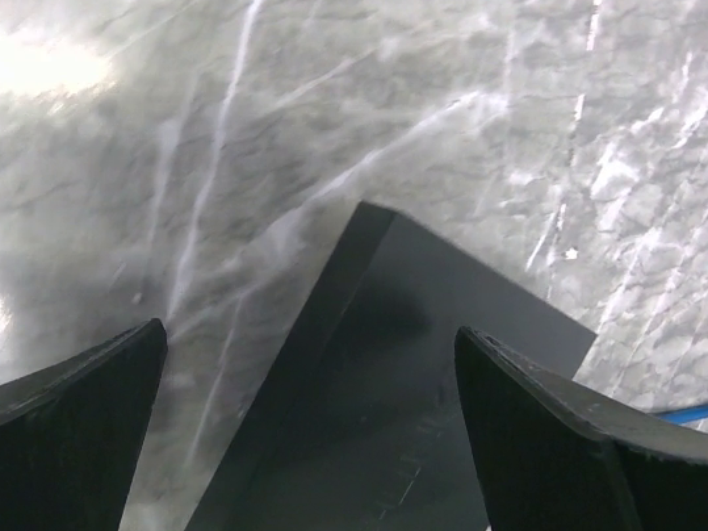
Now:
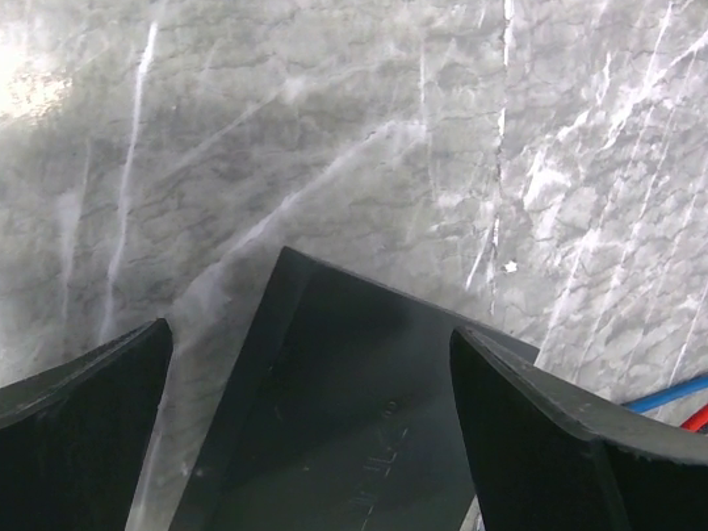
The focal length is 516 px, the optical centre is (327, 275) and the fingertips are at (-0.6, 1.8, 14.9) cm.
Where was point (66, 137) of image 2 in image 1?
[175, 66]
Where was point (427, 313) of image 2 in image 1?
[490, 287]
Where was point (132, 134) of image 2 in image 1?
[235, 72]
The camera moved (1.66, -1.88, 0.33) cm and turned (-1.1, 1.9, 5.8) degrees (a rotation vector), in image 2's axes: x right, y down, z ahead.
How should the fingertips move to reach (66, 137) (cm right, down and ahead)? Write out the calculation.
In image 1: (175, 66)
Lens distortion: small
Without the rotation = (175, 66) rotated by (1.1, -1.9, -5.8) degrees = (134, 70)
Shift in x = 134 - 66 = 68 px
Pixels from centre = 134 - 327 = -193 px
Depth = (focal length * move right - pixels from centre * move ahead) / shift = (516 * 1.66 - (-193) * 0.33) / 68 = (856.56 - (-63.69)) / 68 = 920.25 / 68 = 13.5 cm
Right of the camera = (x - centre x) * depth / focal length = (66 - 327) * 13.5 / 516 = -6.8 cm
Down from the camera = (y - centre y) * depth / focal length = (137 - 275) * 13.5 / 516 = -3.6 cm
Offset = (right, down, depth) - fingertips = (-6.8, -3.6, 13.5) - (-0.6, 1.8, 14.9) = (-6.2, -5.4, -1.4) cm
Between the fingers? no
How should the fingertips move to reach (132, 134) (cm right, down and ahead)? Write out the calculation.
In image 1: (235, 72)
Lens distortion: small
Without the rotation = (235, 72) rotated by (1.1, -1.9, -5.8) degrees = (196, 70)
Shift in x = 196 - 132 = 64 px
Pixels from centre = 196 - 327 = -131 px
Depth = (focal length * move right - pixels from centre * move ahead) / shift = (516 * 1.66 - (-131) * 0.33) / 64 = (856.56 - (-43.23)) / 64 = 899.79 / 64 = 14.1 cm
Right of the camera = (x - centre x) * depth / focal length = (132 - 327) * 14.1 / 516 = -5.3 cm
Down from the camera = (y - centre y) * depth / focal length = (134 - 275) * 14.1 / 516 = -3.9 cm
Offset = (right, down, depth) - fingertips = (-5.3, -3.9, 14.1) - (-0.6, 1.8, 14.9) = (-4.7, -5.7, -0.8) cm
Between the fingers? no
